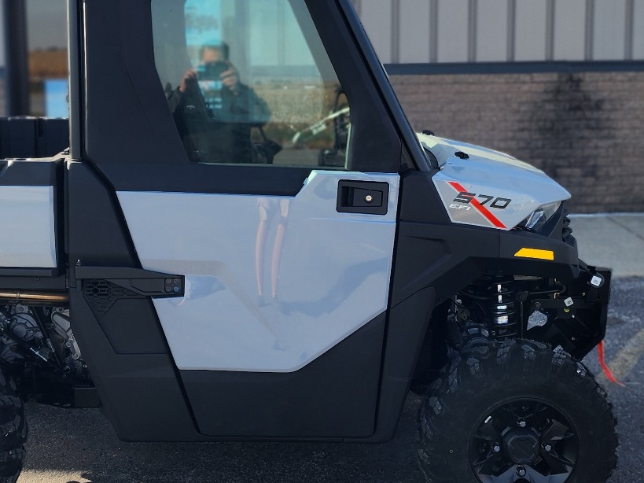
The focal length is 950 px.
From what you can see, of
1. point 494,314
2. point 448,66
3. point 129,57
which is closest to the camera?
point 129,57

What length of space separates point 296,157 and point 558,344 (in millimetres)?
1660

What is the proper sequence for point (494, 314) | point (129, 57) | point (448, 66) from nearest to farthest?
point (129, 57), point (494, 314), point (448, 66)

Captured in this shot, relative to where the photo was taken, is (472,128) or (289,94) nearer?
(289,94)

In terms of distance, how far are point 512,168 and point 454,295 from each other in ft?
2.12

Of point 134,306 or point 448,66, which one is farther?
point 448,66

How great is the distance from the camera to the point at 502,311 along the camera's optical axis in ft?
13.3

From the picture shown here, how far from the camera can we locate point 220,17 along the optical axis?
341 centimetres

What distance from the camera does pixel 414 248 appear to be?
143 inches

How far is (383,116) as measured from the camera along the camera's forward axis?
351cm

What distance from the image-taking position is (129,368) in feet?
11.8

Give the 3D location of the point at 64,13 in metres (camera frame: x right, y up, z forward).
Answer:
(-2.71, 2.39, 9.70)

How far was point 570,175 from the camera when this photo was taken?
10228 millimetres

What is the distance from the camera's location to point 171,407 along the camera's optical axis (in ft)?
12.0

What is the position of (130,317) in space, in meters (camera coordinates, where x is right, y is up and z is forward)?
(-0.72, -0.28, 3.55)

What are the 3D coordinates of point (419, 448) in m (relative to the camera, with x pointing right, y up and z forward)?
(0.37, -0.80, 3.78)

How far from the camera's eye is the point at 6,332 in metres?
4.06

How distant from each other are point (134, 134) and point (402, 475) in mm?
2002

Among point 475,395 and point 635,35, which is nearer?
point 475,395

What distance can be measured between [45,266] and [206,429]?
890mm

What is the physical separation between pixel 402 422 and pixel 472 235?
160 centimetres

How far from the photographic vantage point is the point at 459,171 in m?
3.75

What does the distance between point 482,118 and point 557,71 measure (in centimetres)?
92
